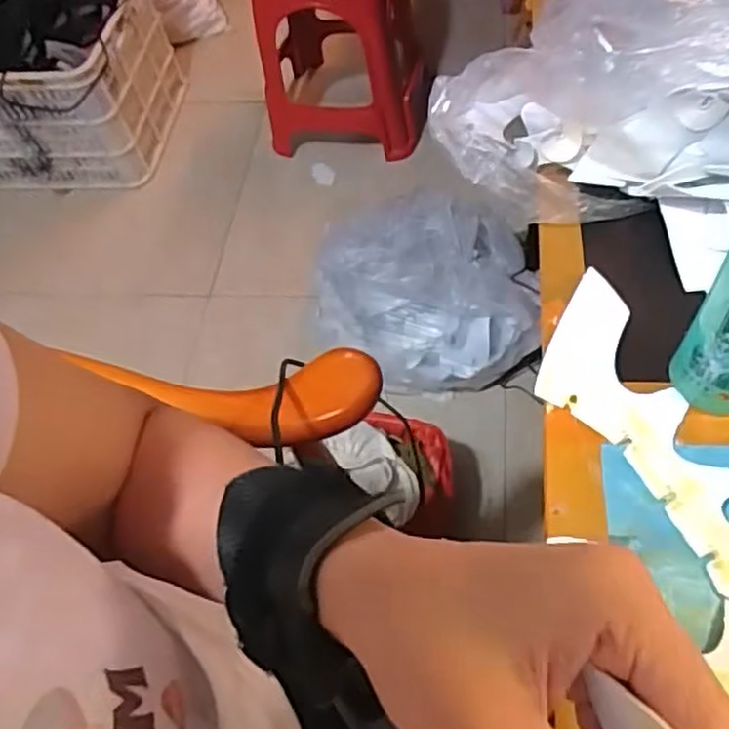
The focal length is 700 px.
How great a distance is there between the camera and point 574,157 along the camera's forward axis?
510 mm

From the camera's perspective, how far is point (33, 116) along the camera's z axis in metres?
1.332

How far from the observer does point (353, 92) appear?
5.523 feet

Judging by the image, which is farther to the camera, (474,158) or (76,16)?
(76,16)

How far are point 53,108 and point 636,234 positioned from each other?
1.174 meters

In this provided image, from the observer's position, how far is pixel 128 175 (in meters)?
1.505

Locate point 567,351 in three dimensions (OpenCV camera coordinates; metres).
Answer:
(0.133, -0.010, 0.446)

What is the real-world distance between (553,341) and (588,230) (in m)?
0.105

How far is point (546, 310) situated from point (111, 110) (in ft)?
3.786

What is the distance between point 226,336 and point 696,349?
3.501 feet

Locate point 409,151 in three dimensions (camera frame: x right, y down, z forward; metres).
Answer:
(0.113, -0.521, 1.654)

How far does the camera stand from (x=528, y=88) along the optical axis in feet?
1.555

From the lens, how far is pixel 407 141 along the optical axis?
5.326ft

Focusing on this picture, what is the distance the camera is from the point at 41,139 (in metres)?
1.385

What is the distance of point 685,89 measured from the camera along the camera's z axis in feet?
1.521

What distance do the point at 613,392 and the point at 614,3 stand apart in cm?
26.2

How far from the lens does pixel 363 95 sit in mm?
1676

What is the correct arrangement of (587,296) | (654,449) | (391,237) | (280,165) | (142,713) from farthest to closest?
(280,165)
(391,237)
(587,296)
(654,449)
(142,713)

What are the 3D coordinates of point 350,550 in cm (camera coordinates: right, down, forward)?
(-0.3, 5.8, 23.3)

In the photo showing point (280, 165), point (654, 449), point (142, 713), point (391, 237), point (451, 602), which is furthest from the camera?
point (280, 165)

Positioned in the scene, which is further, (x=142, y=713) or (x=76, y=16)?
(x=76, y=16)

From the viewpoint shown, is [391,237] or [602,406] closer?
[602,406]
